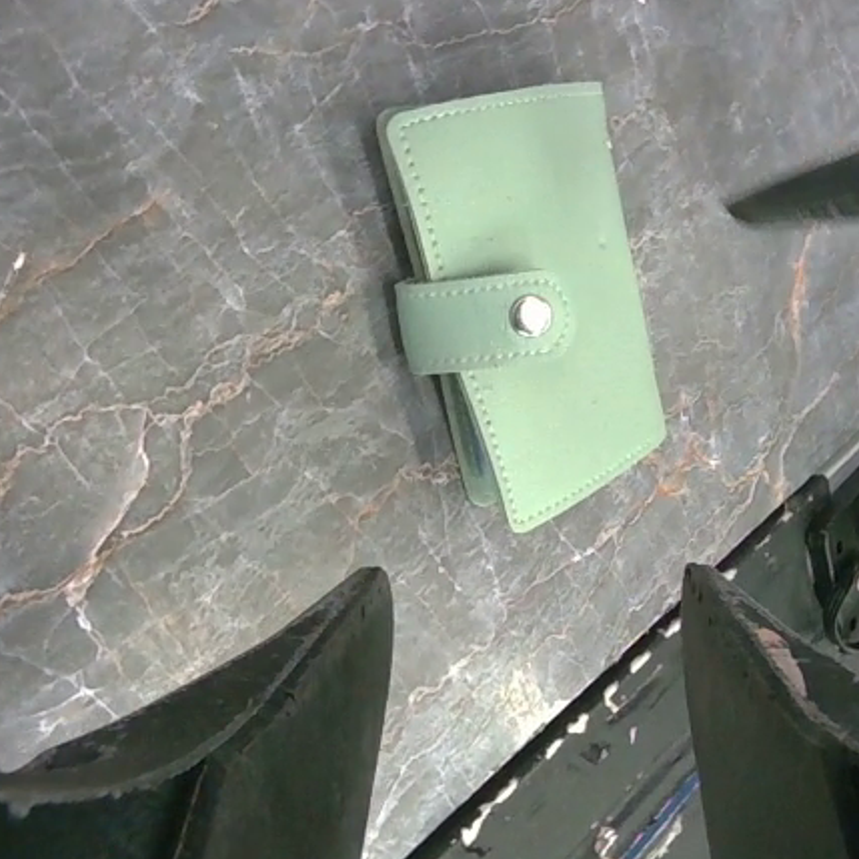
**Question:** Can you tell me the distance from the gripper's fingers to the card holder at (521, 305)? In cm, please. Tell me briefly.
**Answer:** The card holder at (521, 305) is located 8.0 cm from the end effector's fingertips.

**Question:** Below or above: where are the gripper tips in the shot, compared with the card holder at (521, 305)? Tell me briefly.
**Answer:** In the shot, the gripper tips are below the card holder at (521, 305).

